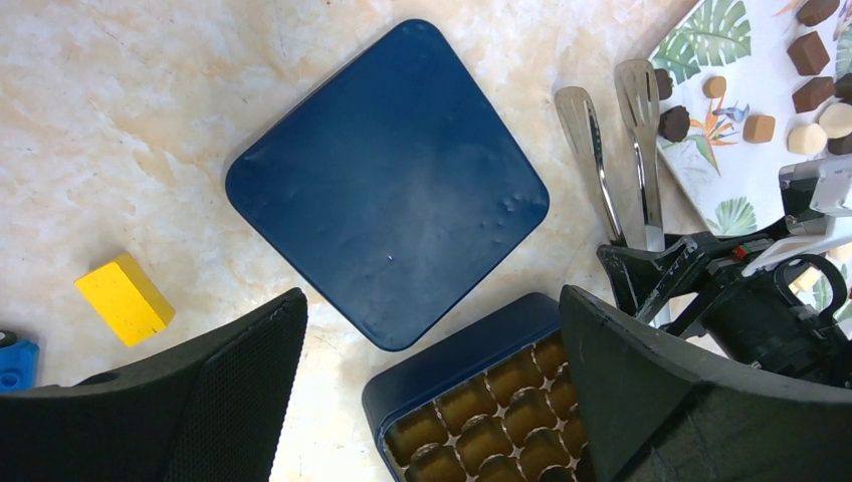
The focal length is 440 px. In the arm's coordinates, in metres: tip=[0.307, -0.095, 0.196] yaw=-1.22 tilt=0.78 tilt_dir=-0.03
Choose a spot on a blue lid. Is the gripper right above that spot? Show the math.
Blue lid: pixel (386, 186)
Spot straight below the gripper: (349, 233)
Offset right in the picture ≈ 0.027 m
Offset up in the picture ≈ 0.033 m
Picture right, in the arm's axes = (cos(yaw), sin(yaw)) = (cos(-1.22), sin(-1.22)) = (0.344, -0.939)
Picture up, in the arm's axes = (-sin(yaw), cos(yaw)) = (0.939, 0.344)
Move = offset right × picture right + offset up × picture up = 0.027 × (0.344, -0.939) + 0.033 × (0.939, 0.344) = (0.040, -0.014) m
Goal = tip + move = (0.307, -0.095) + (0.040, -0.014) = (0.347, -0.109) m
Length of the move = √(0.040² + (-0.014)²) = 0.042 m
Lined up (within 0.02 m)? 0.042 ≥ 0.02, so no
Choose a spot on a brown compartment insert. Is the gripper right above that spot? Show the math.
Brown compartment insert: pixel (468, 402)
Spot straight below the gripper: (349, 233)
Offset right in the picture ≈ 0.080 m
Offset up in the picture ≈ -0.128 m
Picture right, in the arm's axes = (cos(yaw), sin(yaw)) = (cos(-1.22), sin(-1.22)) = (0.344, -0.939)
Picture up, in the arm's axes = (-sin(yaw), cos(yaw)) = (0.939, 0.344)
Move = offset right × picture right + offset up × picture up = 0.080 × (0.344, -0.939) + (-0.128) × (0.939, 0.344) = (-0.093, -0.119) m
Goal = tip + move = (0.307, -0.095) + (-0.093, -0.119) = (0.214, -0.214) m
Length of the move = √((-0.093)² + (-0.119)²) = 0.151 m
Lined up (within 0.02 m)? 0.151 ≥ 0.02, so no
